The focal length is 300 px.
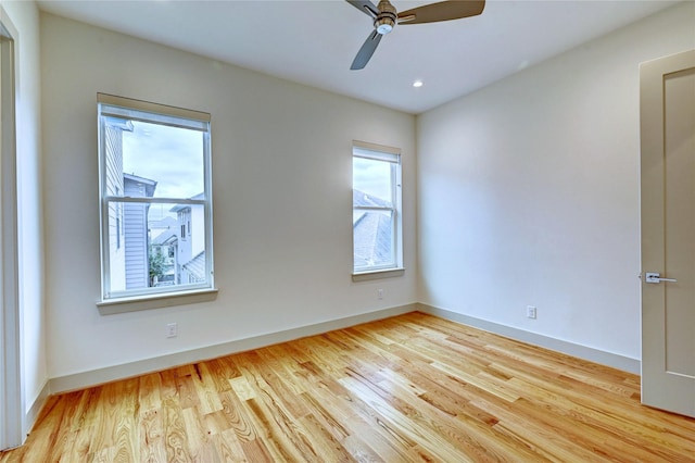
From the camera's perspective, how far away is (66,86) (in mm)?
2289

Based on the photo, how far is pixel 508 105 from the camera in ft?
10.7

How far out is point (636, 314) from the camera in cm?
246

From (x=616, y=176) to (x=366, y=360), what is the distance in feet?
8.71

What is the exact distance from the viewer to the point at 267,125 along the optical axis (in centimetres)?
316

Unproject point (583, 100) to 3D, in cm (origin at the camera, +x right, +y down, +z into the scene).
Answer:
(211, -117, 271)

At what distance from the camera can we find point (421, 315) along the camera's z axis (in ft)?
13.7

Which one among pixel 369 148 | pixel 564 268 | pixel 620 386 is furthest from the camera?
pixel 369 148

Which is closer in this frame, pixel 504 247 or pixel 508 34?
pixel 508 34

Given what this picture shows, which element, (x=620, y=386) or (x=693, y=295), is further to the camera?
(x=620, y=386)

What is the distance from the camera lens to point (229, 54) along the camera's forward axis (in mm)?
2797

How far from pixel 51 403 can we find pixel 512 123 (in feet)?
15.2

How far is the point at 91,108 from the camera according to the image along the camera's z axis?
2371mm

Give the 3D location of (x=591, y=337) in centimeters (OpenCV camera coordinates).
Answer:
(218, 95, 272)

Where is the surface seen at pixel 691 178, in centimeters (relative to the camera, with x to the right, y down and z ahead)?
(215, -33, 190)

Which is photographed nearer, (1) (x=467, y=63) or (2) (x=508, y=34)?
(2) (x=508, y=34)

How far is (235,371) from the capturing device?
2.62 meters

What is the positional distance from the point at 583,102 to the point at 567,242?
1264mm

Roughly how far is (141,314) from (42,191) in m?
1.14

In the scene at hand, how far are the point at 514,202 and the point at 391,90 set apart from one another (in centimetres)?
187

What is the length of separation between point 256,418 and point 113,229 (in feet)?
6.15

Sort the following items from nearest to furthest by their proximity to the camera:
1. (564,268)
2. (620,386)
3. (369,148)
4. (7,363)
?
(7,363) → (620,386) → (564,268) → (369,148)

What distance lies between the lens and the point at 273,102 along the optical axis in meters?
3.20
